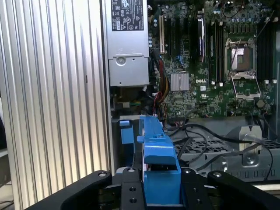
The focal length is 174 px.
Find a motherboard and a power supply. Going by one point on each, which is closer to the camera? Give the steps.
Motherboard: at (210, 65), depth ~ 43.1 cm
Power supply: at (128, 39), depth ~ 27.9 cm
Comparison: 27.9 < 43.1
Closer: power supply
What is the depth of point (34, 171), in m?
0.464
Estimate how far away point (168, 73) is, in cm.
43.3
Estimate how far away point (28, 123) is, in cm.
46.3
